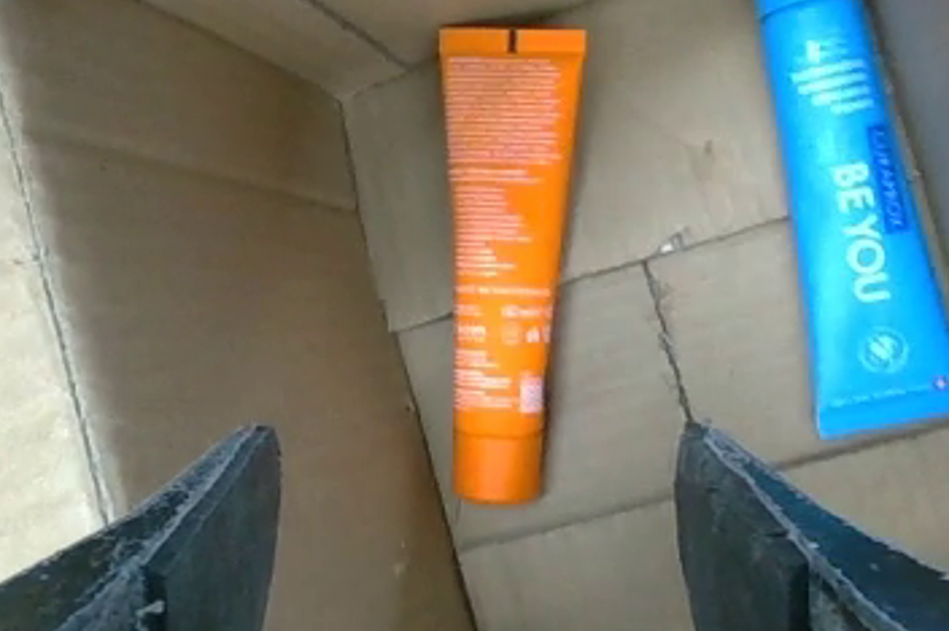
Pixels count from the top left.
A vertical line sweeps across the photo from right to left. Which does it reach last, the blue tube at 882,346 or the orange tube at 510,79? -> the orange tube
If a robot used the orange tube at 510,79's position as its estimate of where the blue tube at 882,346 is, which way would that estimate be off in the image, left or right? -> left
If you read the image row by row starting at the bottom edge, which of the orange tube at 510,79 or the blue tube at 882,346 comes up first? -> the blue tube
